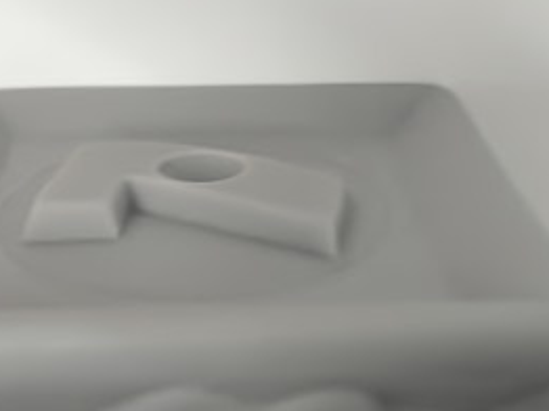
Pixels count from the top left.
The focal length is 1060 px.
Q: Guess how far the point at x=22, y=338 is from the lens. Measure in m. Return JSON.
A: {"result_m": 0.073}
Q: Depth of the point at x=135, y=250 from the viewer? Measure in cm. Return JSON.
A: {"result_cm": 8.7}
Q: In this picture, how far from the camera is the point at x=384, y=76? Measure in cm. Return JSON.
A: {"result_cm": 11.5}
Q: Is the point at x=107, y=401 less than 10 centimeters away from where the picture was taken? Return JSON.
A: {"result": true}
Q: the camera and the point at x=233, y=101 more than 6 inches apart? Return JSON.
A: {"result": false}
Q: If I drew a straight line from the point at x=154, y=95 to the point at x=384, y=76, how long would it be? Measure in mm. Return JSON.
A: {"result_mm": 25}
